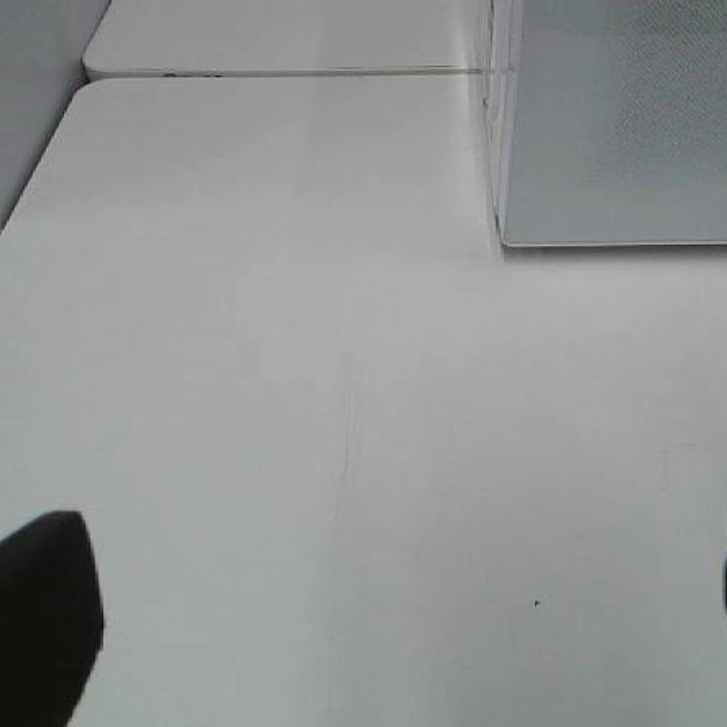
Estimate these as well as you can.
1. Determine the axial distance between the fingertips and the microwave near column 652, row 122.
360mm
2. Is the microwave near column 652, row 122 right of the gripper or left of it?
Right
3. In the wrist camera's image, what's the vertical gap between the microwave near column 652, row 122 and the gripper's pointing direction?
Up: 35mm
